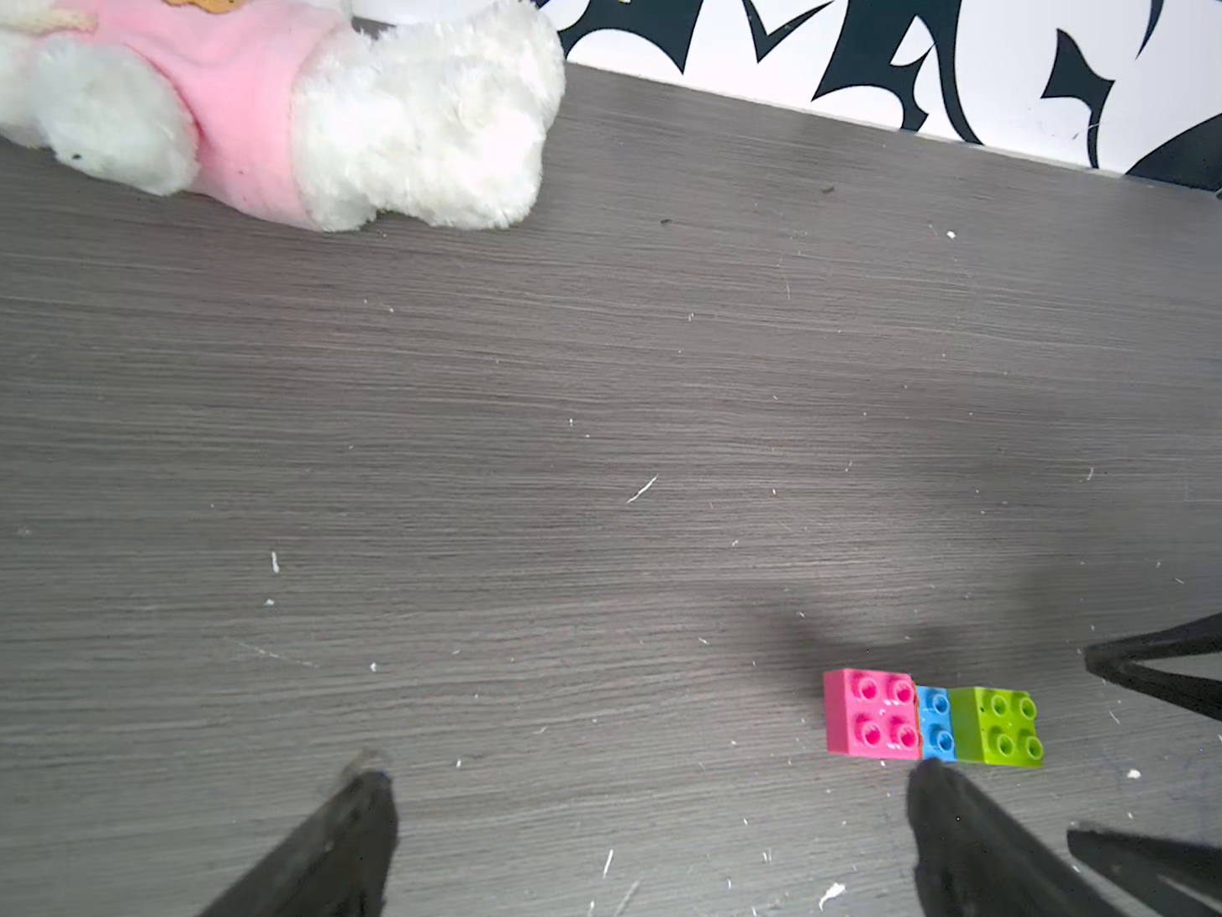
Is the lime-green brick near (992,716) too wide to fit between gripper fingers that open to 8 centimetres? Format: JSON
=> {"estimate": false}
Can you confirm whether the pink lego brick near (869,702) is wider than 5.9 centimetres? Format: JSON
=> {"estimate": false}
Camera stays still; the lime-green brick near (992,716) moves. Right or left to be horizontally centred? Format: JSON
=> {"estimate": "left"}
